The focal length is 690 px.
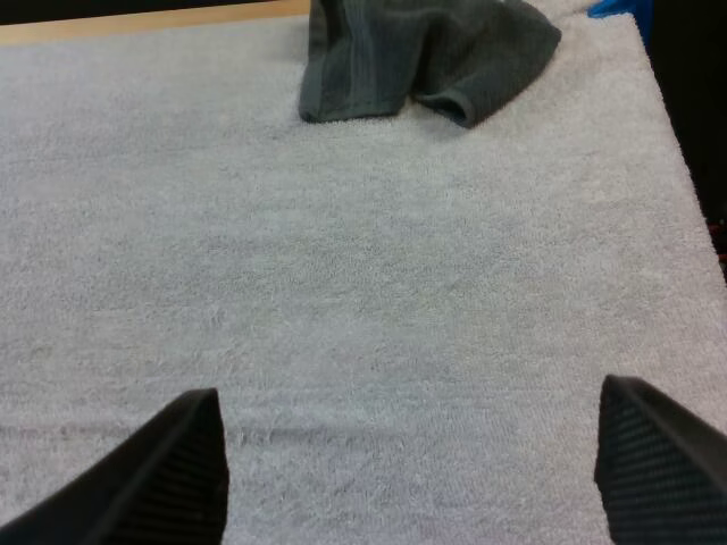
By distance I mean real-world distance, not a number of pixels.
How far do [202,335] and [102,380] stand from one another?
0.061 m

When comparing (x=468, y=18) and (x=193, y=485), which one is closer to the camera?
(x=193, y=485)

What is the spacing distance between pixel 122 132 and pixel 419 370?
0.345 m

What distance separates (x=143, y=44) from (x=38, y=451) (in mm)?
423

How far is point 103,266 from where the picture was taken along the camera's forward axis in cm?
46.7

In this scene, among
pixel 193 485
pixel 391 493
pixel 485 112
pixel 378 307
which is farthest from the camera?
pixel 485 112

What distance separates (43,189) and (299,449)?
32.0 centimetres

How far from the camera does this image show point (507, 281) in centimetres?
41.0

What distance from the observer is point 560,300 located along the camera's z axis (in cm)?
39.4

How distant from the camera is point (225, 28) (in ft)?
2.147

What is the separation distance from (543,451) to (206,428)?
26.1 centimetres

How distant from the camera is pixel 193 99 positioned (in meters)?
0.586

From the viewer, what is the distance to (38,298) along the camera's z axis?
0.456 metres

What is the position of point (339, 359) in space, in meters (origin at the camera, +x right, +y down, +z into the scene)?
(-0.018, 0.043, 0.390)

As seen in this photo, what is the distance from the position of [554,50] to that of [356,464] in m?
0.380

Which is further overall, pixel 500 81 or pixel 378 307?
pixel 500 81

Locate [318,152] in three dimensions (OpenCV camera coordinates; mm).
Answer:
(-40, -98, 517)

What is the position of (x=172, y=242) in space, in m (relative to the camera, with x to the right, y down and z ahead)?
(-0.136, -0.028, 0.473)

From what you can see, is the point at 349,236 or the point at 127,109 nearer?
the point at 349,236

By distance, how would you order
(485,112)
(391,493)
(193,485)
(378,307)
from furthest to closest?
(485,112), (378,307), (391,493), (193,485)

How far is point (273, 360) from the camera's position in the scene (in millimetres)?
395

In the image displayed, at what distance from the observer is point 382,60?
53.0 cm

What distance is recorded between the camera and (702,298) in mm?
378
